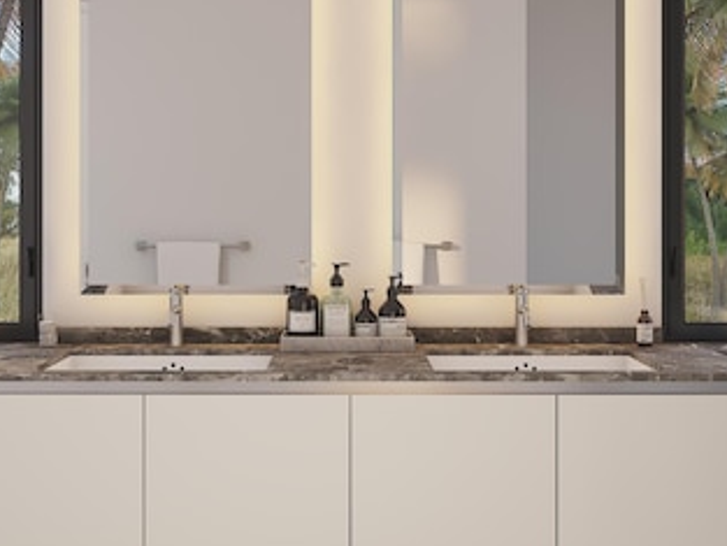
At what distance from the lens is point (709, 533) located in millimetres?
2946

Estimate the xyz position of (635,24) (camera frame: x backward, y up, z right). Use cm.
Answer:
(-348, 76, 83)

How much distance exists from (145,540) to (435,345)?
3.47ft

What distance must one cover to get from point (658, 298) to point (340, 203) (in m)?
1.02

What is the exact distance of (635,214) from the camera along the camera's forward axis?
11.5ft

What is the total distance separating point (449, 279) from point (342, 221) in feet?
1.22

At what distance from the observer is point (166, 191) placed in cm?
346

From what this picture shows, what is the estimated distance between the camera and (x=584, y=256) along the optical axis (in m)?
3.50

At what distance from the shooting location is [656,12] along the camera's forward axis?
3.48 meters

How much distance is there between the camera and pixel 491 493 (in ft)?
9.62

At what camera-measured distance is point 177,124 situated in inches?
135

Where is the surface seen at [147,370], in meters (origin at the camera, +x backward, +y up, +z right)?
(-2.97, -0.25, -0.56)

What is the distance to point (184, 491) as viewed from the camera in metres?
2.92

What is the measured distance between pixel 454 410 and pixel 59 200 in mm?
1415

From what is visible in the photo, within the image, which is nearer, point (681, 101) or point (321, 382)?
point (321, 382)

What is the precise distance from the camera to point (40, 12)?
3455 mm

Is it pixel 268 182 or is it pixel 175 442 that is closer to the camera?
pixel 175 442

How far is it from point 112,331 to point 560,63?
1.60 meters

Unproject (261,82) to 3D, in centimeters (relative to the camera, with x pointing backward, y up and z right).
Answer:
(-344, 58, -31)

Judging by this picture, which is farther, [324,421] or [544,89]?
[544,89]

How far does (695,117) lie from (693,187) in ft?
0.71
